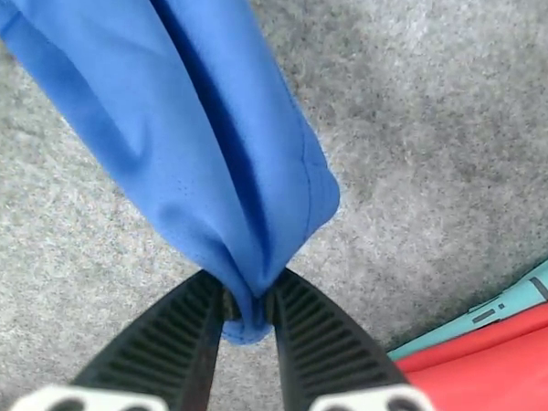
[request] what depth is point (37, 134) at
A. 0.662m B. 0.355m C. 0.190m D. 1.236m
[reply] C.
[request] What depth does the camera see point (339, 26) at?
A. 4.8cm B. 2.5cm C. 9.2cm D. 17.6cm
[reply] D.
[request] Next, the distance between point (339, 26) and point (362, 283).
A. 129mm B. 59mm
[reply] A.
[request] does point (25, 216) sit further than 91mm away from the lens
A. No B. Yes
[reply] B.
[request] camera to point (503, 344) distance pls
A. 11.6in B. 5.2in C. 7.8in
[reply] C.
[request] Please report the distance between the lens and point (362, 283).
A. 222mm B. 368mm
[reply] A.
